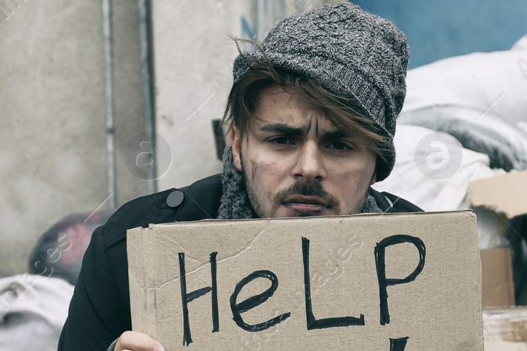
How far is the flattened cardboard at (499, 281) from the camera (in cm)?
286.7
